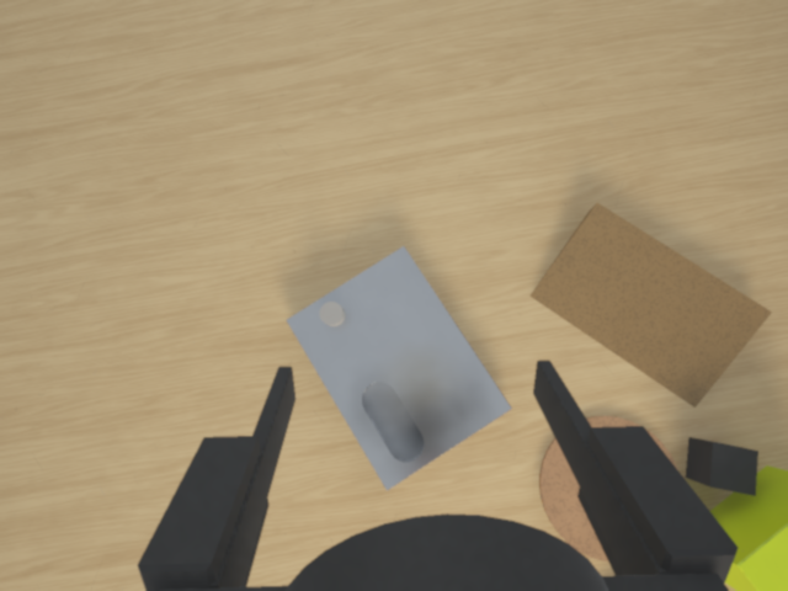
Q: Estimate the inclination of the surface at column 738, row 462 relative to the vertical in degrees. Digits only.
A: 90
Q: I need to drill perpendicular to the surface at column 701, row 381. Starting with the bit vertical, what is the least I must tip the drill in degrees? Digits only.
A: 13
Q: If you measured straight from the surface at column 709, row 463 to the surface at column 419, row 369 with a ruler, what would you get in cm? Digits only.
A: 20
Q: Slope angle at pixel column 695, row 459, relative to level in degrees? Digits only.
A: 90
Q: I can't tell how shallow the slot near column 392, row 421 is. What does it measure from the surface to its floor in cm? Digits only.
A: 1
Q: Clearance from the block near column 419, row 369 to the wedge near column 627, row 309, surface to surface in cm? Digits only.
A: 6
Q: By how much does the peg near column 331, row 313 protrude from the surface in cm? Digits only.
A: 1
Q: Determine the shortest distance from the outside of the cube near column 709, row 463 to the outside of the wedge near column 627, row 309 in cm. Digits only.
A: 2
